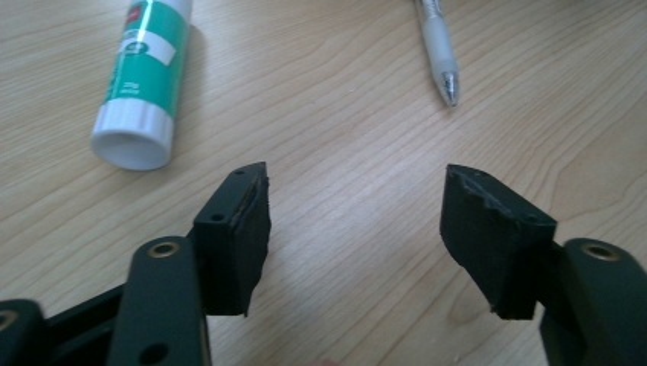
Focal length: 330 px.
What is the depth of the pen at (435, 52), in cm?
15.2
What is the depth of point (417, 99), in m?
0.15
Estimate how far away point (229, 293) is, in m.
0.07
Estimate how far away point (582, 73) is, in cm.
16.6
